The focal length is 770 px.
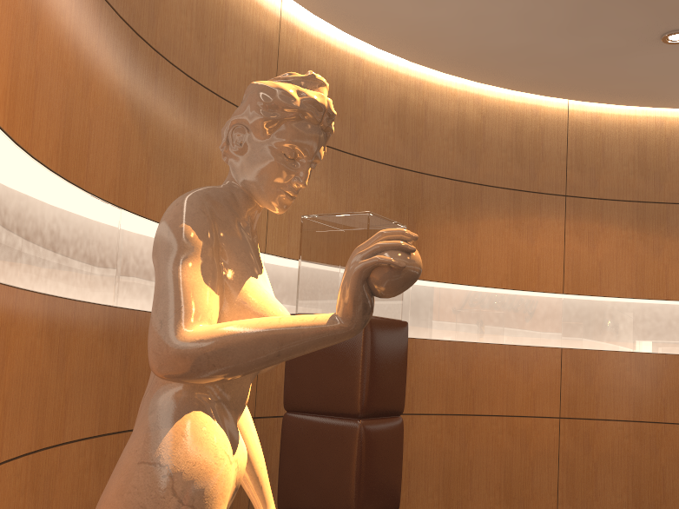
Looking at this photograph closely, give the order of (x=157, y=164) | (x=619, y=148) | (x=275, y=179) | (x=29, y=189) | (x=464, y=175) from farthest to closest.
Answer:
(x=619, y=148)
(x=464, y=175)
(x=157, y=164)
(x=29, y=189)
(x=275, y=179)

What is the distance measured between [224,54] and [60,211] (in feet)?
5.61

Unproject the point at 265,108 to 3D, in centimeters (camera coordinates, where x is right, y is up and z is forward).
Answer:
(-14, 27, 141)

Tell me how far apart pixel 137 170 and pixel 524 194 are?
10.9 feet

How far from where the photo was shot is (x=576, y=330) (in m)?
5.73

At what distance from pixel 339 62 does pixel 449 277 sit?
1.66m

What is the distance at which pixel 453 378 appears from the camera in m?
5.38

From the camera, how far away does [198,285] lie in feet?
4.08

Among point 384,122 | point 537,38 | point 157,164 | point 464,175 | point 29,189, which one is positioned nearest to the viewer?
point 29,189

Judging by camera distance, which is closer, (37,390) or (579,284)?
(37,390)

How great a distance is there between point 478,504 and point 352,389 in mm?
2295

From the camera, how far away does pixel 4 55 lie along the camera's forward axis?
206 centimetres

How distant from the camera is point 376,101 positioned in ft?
17.0

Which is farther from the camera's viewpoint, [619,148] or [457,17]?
[619,148]

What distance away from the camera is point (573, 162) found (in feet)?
19.3

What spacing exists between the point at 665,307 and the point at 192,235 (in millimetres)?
5287

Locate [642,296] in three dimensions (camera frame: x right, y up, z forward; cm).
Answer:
(230, -32, 580)

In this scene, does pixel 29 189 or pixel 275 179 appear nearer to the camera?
pixel 275 179

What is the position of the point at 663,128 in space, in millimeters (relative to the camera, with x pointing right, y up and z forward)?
(2508, 969, 5969)

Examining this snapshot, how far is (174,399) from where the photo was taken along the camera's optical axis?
1255 mm

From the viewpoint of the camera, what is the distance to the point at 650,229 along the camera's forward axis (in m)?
5.87

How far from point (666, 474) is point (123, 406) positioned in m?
4.22

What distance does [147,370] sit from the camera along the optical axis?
3.41 meters
